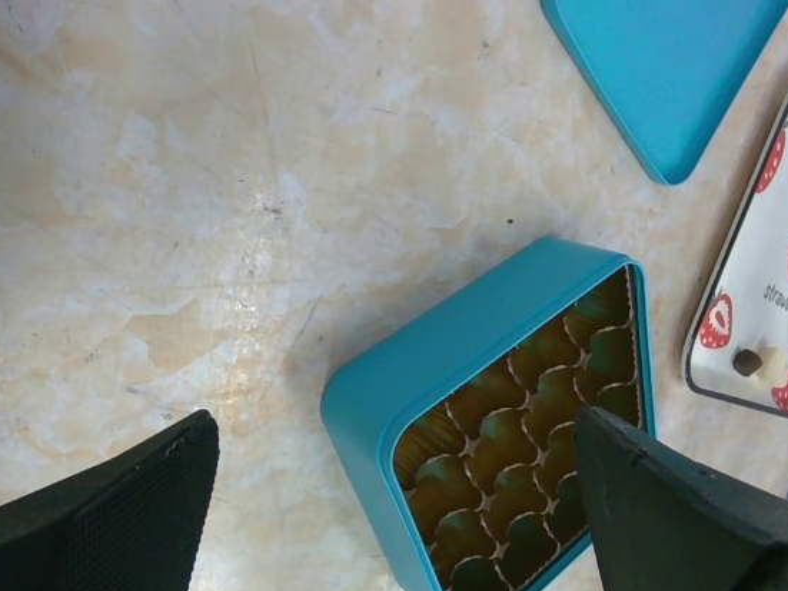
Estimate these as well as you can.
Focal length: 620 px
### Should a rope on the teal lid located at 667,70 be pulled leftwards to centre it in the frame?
yes

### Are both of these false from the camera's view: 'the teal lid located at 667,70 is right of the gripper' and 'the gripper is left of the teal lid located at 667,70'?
no

